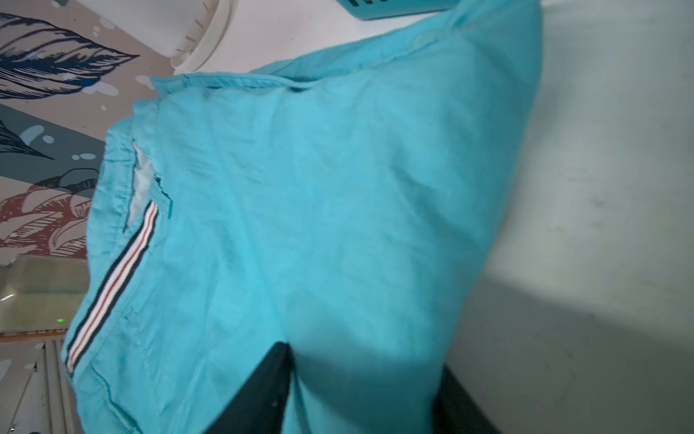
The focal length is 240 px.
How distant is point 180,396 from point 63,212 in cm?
41.8

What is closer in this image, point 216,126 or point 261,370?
point 261,370

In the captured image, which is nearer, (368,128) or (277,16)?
(368,128)

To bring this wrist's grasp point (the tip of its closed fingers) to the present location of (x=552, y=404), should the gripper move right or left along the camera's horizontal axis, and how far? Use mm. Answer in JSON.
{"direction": "right", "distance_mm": 62}

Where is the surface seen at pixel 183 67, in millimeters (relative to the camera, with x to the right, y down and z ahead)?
(-208, -173, 307)

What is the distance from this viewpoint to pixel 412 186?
60 millimetres

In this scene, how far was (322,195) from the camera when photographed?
0.073 m

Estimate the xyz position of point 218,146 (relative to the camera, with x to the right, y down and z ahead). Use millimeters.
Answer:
(-66, -32, 123)

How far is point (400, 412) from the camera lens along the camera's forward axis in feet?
0.213

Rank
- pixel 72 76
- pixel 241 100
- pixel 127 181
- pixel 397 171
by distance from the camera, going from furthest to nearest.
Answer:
pixel 72 76
pixel 127 181
pixel 241 100
pixel 397 171

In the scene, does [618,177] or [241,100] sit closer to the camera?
[618,177]

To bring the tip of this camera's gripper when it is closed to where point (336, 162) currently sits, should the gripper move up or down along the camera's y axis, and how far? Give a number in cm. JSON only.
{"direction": "up", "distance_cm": 6.5}

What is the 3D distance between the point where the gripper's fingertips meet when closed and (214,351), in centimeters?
7.4

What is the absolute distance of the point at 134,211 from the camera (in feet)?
0.664

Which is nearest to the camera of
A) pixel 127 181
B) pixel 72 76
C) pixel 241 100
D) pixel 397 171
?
pixel 397 171

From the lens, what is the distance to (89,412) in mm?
179

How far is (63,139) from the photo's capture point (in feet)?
1.135

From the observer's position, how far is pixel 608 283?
0.073 meters

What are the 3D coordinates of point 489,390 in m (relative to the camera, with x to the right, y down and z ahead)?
(0.048, 0.056, 0.083)

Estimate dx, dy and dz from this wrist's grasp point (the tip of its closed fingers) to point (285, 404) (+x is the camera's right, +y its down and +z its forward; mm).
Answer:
(-17, -4, -31)

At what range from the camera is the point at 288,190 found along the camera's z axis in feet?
0.278

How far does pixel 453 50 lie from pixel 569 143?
0.057 meters

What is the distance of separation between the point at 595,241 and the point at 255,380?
0.351ft

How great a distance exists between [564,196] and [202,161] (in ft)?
0.549

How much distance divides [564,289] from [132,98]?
1.746 ft

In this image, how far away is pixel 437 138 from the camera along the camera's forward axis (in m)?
0.059

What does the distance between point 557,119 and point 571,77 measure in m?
0.016
